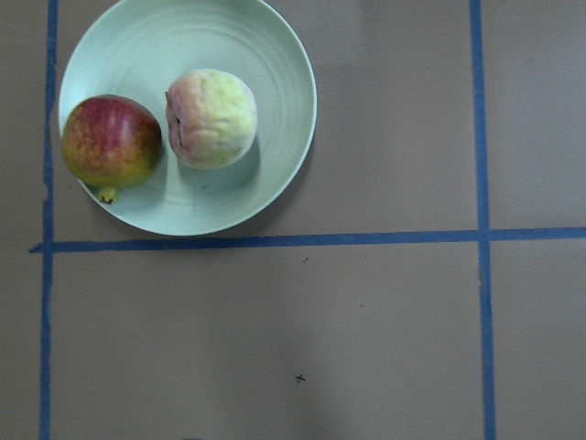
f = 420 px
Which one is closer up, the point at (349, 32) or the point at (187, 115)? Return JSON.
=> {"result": "point at (187, 115)"}
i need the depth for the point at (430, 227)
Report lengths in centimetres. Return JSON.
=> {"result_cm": 38.2}
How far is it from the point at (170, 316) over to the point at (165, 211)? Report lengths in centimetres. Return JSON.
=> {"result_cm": 9.8}
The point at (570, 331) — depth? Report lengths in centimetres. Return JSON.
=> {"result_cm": 37.1}
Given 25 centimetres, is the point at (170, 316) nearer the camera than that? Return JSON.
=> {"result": false}
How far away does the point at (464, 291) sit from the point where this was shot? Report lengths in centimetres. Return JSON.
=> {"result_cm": 37.8}
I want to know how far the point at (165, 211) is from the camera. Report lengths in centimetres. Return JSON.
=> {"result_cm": 38.3}
